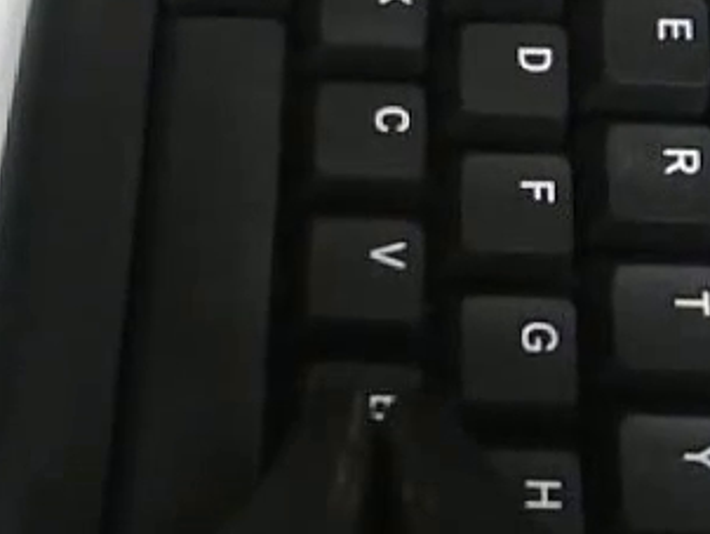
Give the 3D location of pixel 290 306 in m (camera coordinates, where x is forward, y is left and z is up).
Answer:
(0.145, 0.008, -0.005)

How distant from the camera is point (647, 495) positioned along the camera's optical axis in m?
0.136

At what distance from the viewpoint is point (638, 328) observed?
14.2 cm

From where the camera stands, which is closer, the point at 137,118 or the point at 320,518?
the point at 320,518

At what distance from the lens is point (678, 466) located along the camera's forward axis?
0.451ft

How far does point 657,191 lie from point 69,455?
80 millimetres

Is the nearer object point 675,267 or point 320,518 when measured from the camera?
point 320,518

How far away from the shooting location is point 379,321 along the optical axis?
5.62 inches

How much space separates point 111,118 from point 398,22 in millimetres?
40

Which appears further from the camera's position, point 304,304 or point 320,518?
point 304,304

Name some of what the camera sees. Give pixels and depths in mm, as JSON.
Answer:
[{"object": "keyboard", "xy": [530, 71], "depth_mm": 152}]

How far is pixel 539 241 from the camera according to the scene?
14.5 centimetres

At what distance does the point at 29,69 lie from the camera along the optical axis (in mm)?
160

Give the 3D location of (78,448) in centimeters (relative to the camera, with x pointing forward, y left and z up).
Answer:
(14.1, 3.3, -2.2)

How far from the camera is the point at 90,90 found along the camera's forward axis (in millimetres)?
155

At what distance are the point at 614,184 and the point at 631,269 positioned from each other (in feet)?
0.037

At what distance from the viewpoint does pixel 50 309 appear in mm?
147
